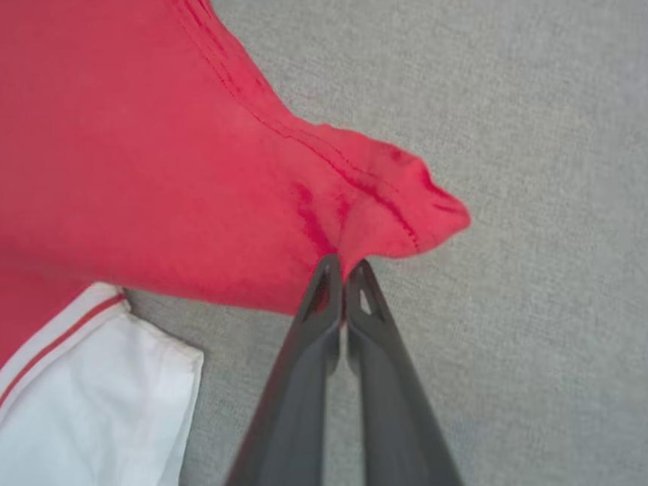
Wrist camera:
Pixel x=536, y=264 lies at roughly 19.7 cm from the camera.
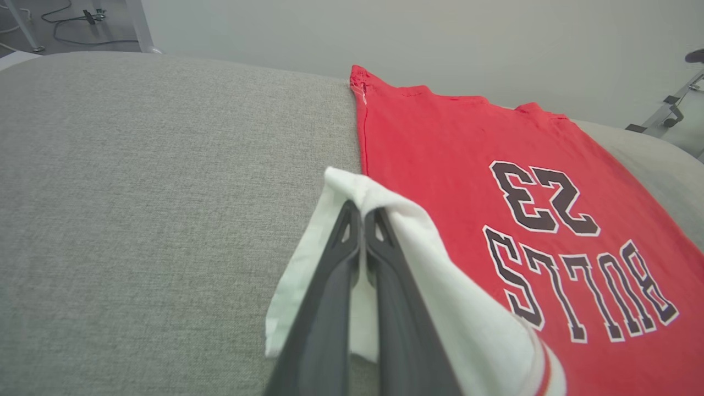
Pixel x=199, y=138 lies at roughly 21.1 cm from the camera.
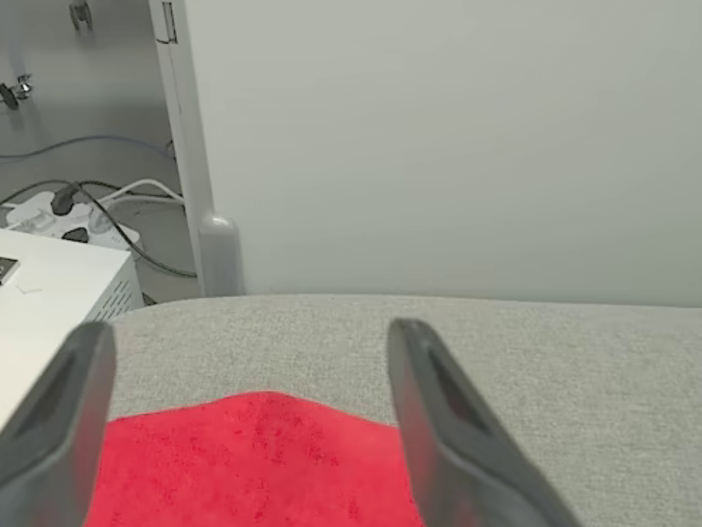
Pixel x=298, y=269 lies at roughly 71.1 cm from the camera.
